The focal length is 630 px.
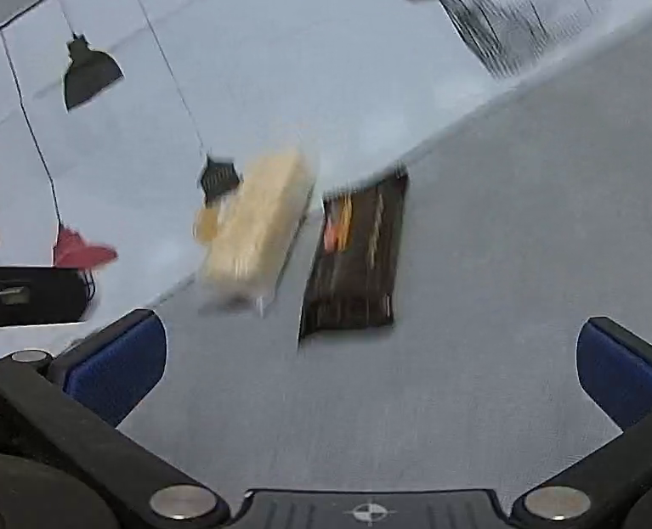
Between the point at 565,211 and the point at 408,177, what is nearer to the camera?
the point at 565,211

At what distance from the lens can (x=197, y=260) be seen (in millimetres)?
438

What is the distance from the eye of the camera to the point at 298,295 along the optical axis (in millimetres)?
354

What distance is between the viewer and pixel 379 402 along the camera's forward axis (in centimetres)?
26.7

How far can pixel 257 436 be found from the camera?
286mm

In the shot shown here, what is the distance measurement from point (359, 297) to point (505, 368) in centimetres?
8.9

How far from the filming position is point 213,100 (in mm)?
476

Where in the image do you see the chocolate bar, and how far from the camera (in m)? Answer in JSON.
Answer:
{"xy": [357, 267], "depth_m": 0.326}

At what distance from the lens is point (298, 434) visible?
10.85 inches

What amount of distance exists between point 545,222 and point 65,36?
437 mm

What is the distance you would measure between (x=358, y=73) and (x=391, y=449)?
301 millimetres

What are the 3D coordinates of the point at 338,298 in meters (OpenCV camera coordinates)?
(0.006, 0.017, 0.316)

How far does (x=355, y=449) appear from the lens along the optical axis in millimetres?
254

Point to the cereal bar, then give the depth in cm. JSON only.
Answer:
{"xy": [259, 233], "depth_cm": 37.4}

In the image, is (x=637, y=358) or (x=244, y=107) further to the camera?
(x=244, y=107)

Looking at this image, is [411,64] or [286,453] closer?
[286,453]

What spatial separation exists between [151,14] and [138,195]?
0.16 metres

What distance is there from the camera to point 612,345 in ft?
0.38

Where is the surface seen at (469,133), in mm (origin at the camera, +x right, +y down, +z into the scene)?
(91, -82, 390)
